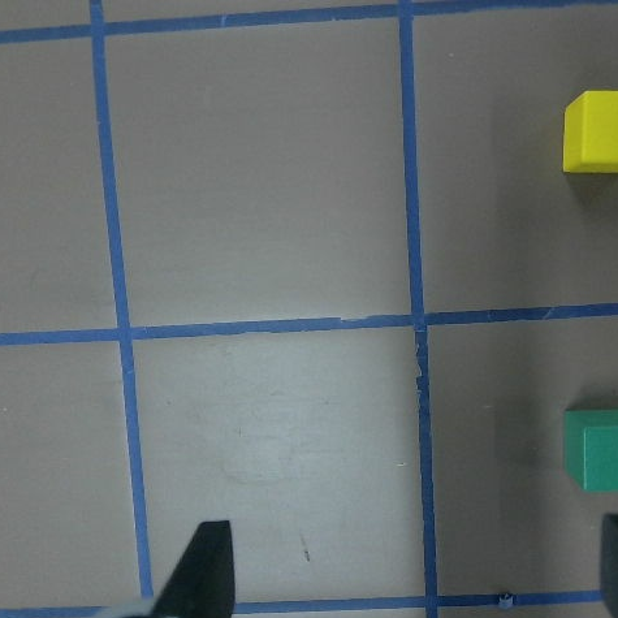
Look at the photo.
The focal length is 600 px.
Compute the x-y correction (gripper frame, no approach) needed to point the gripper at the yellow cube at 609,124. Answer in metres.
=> Shift 0.155 m right and 0.159 m up.
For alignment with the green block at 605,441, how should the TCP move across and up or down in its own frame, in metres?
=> It's 0.160 m right and 0.066 m down in the gripper's frame.
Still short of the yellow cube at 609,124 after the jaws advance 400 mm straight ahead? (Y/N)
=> N
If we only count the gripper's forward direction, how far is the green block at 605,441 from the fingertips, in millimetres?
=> Something like 273 mm.
